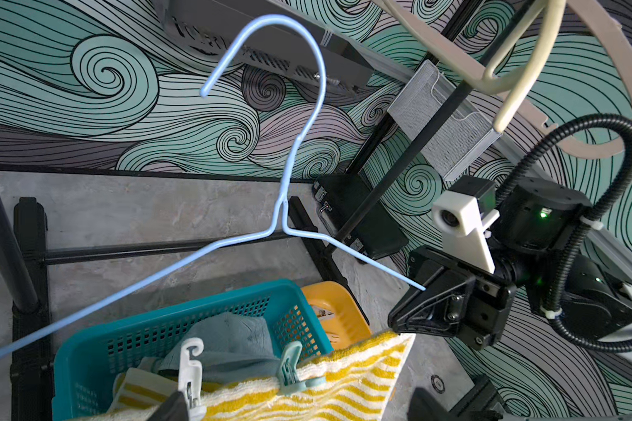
What horizontal direction, left or right, takes the white clothespin seen at x=189, y=381 to the mint-teal clothespin seen at x=291, y=385 in this picture?
A: left
B: right
B: right
Will the fingertips stop short of the mint-teal clothespin seen at x=291, y=385 if the gripper is pushed forward 47 millimeters?
A: No
B: Yes
B: Yes
